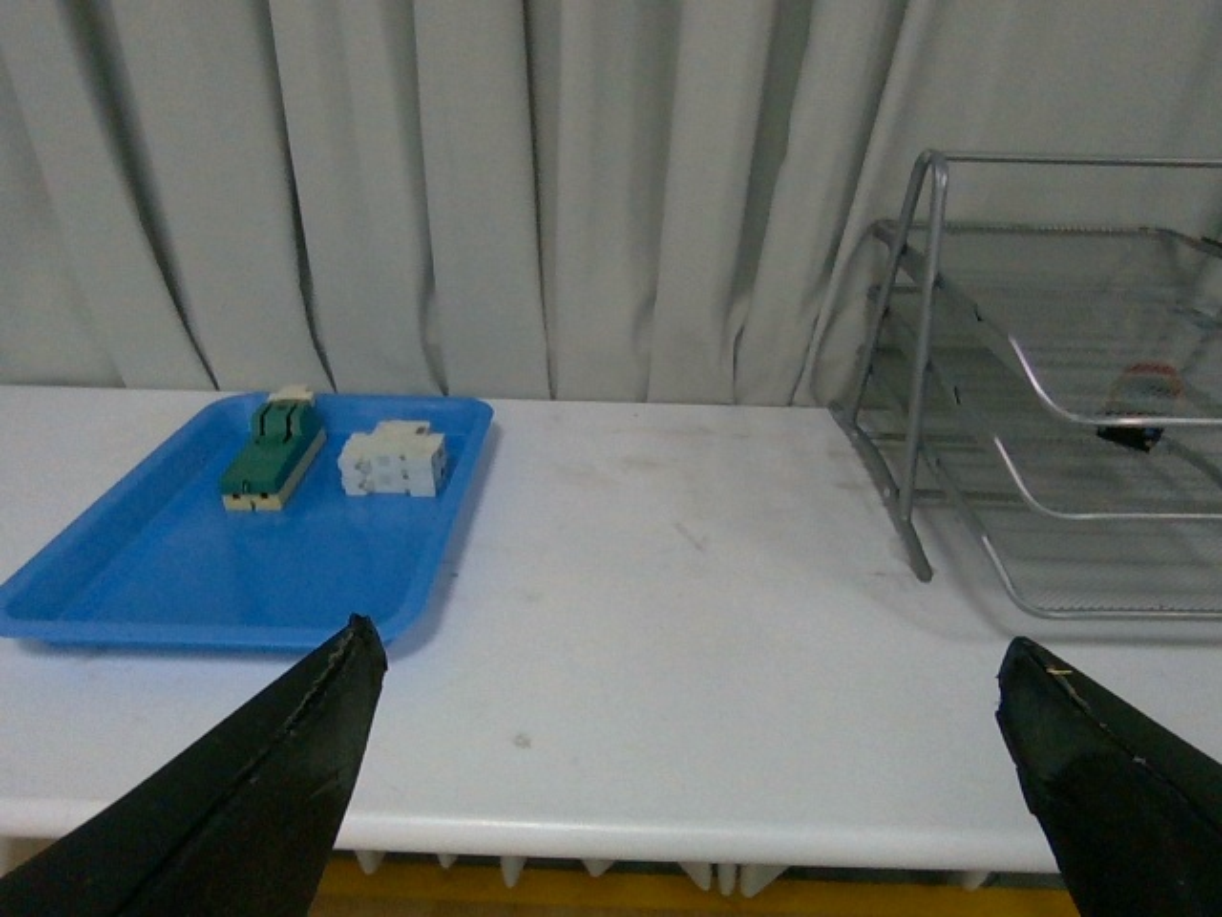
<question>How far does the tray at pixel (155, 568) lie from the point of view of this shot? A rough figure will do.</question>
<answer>roughly 53 cm</answer>
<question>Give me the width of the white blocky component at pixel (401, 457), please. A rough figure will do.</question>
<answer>roughly 8 cm</answer>
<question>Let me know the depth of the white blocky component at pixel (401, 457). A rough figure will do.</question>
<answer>roughly 60 cm</answer>
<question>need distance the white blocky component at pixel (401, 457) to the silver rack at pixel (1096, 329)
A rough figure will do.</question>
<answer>roughly 63 cm</answer>
